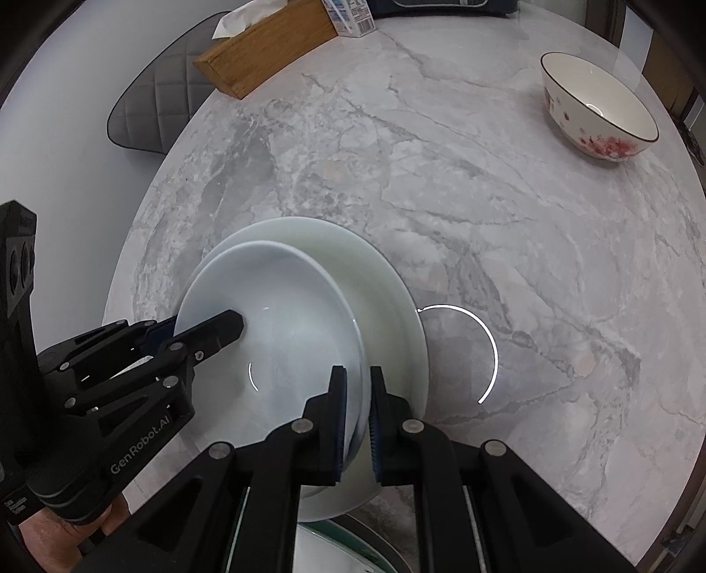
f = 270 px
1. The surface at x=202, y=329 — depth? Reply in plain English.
From the viewpoint of this photo, the surface at x=202, y=329 is 12.7 centimeters away.
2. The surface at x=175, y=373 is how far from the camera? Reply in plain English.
Seen from the camera, the surface at x=175, y=373 lies at a depth of 10.4 centimeters.
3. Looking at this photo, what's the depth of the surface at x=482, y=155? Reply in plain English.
The surface at x=482, y=155 has a depth from the camera of 17.1 centimeters.
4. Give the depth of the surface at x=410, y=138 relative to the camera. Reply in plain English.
The surface at x=410, y=138 has a depth from the camera of 19.2 centimeters.
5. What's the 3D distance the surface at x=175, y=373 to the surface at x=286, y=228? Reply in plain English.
Going straight from the surface at x=175, y=373 to the surface at x=286, y=228 covers 9.0 centimeters.
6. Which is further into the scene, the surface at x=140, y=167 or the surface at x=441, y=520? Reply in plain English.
Of the surface at x=140, y=167 and the surface at x=441, y=520, the one with the larger depth is the surface at x=140, y=167.
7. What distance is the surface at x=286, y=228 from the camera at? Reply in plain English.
The camera is separated from the surface at x=286, y=228 by 13.2 centimeters.
